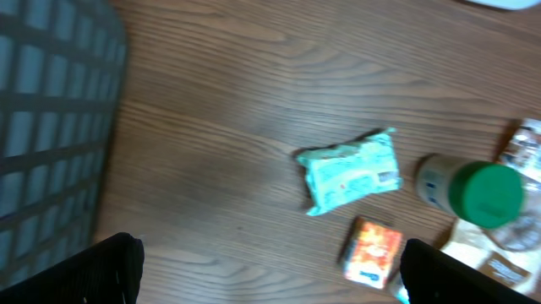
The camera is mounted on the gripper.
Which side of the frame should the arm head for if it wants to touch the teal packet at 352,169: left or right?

right

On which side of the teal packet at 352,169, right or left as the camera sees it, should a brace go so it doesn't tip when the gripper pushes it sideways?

right

